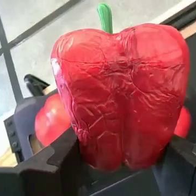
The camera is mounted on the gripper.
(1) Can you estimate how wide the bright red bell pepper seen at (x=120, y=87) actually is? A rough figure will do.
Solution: It's about 5 cm across.
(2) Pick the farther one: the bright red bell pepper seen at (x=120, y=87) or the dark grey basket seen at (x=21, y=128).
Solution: That would be the dark grey basket.
